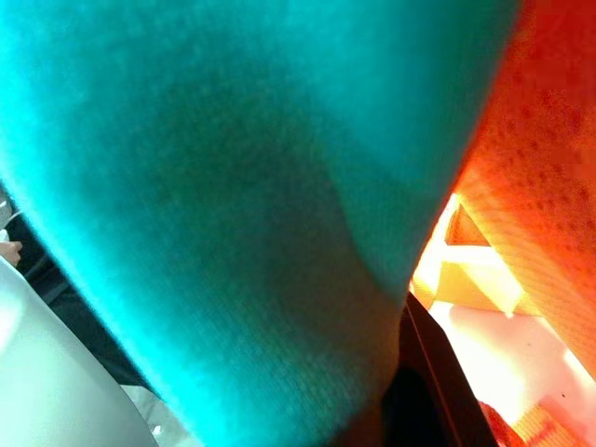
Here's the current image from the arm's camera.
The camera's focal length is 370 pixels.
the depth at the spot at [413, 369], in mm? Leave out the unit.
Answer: 63
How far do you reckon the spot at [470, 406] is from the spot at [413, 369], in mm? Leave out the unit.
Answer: 11
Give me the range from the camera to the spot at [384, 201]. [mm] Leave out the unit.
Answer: 60
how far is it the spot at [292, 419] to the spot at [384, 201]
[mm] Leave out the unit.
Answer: 37
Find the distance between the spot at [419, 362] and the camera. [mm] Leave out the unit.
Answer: 64
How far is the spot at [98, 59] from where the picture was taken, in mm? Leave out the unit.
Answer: 46
